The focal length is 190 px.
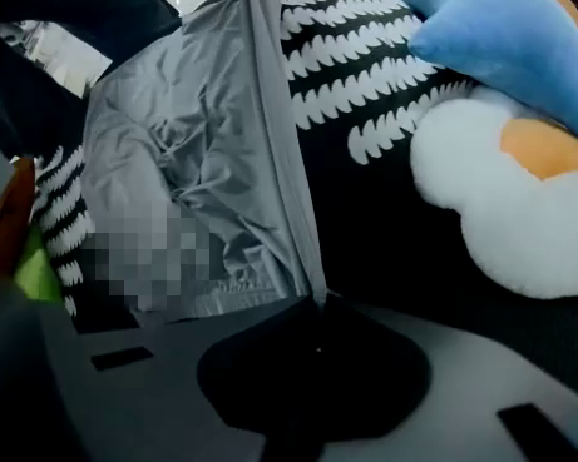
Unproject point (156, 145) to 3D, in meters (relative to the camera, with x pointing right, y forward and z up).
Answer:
(-0.182, 0.219, 0.106)

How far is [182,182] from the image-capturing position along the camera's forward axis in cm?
22.5

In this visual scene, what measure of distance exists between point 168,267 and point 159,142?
0.16m

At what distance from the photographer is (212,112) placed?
0.624 ft

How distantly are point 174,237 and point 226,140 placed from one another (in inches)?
5.13

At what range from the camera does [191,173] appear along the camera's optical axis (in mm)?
219

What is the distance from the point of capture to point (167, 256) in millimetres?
223

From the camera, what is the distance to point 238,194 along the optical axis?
199mm

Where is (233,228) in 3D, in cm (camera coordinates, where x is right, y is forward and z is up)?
(-6.0, 20.9, 0.2)

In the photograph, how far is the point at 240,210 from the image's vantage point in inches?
7.91

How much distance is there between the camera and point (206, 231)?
0.23 meters

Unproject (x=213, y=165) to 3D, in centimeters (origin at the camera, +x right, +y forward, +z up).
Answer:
(-8.5, 20.0, 7.0)

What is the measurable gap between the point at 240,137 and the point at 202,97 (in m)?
0.08

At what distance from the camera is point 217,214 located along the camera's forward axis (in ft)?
0.71

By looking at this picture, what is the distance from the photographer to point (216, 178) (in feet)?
0.66
